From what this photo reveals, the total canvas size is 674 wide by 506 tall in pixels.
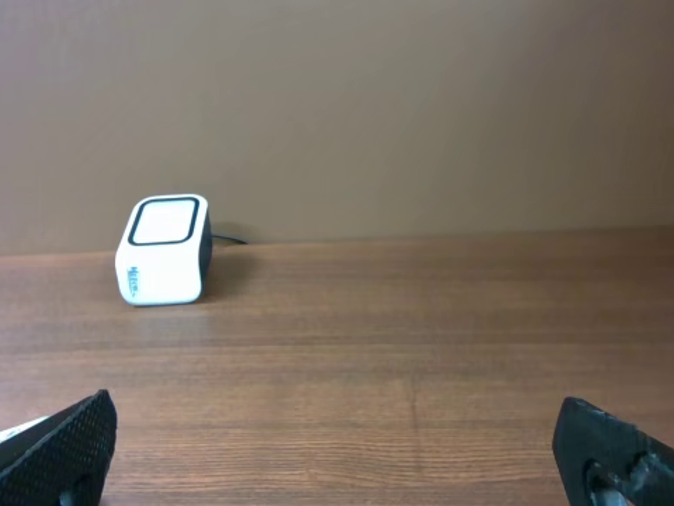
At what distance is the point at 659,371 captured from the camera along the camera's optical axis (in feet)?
1.215

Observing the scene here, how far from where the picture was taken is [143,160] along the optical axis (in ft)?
1.924

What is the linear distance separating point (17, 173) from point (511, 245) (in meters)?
0.654

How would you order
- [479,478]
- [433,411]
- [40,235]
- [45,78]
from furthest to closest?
[40,235], [45,78], [433,411], [479,478]

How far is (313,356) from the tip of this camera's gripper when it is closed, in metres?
0.318

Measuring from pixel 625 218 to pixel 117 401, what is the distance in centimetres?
65.7

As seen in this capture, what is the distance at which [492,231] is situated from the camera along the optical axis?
63.6 centimetres

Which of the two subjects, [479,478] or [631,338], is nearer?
[479,478]

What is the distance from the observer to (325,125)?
571 mm

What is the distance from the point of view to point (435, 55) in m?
0.537

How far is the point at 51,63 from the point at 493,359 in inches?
23.12

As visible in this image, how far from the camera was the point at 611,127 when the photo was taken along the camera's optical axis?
57.5 cm

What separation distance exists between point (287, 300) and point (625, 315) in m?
0.341

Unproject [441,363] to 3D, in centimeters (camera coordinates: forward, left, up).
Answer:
(39.2, -9.0, -9.5)

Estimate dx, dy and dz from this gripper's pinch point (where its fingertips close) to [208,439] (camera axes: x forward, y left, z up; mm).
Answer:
(232, 92, -99)

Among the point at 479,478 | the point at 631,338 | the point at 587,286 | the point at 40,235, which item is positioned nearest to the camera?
the point at 479,478

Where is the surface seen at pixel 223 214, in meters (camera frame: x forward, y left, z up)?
(0.620, 0.154, 0.053)

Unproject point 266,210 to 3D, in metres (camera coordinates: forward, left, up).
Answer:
(0.618, 0.096, 0.058)

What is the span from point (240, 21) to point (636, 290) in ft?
1.734

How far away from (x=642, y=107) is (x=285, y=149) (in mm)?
451

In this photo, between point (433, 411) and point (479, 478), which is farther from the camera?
point (433, 411)

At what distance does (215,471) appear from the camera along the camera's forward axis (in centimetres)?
30.2

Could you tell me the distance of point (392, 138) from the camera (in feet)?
1.897

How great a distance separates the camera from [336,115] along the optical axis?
0.566 m

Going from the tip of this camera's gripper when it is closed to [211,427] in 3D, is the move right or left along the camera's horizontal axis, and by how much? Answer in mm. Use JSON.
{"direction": "left", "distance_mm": 92}

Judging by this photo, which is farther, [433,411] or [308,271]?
[308,271]

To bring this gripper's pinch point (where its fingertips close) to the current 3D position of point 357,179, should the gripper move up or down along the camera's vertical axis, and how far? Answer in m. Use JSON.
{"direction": "up", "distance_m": 0.132}
